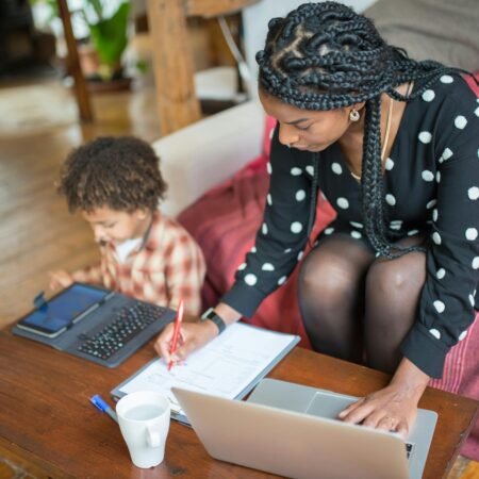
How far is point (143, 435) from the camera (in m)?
0.88
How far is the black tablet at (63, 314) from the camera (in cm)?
129.2
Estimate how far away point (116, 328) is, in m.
1.21
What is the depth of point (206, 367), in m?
1.09
